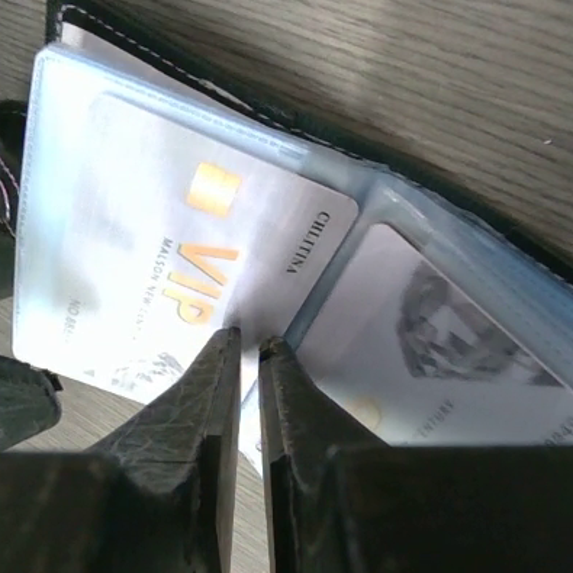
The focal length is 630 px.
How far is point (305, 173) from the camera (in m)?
0.117
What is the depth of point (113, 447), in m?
0.081
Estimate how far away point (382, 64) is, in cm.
11.0
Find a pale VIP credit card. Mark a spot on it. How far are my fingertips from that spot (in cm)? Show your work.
Where the fingertips would meet: at (248, 348), depth ≈ 14.9 cm
Pale VIP credit card: at (202, 234), depth ≈ 13.0 cm
Ahead = object depth - fingertip depth = 13.0 - 14.9 = -1.9 cm
Right of the fingertips ≈ -0.9 cm
Down from the fingertips ≈ -2.6 cm
Straight-line distance = sqrt(ahead^2 + right^2 + down^2) = sqrt((-1.9)^2 + (-0.9)^2 + (-2.6)^2) = 3.3 cm
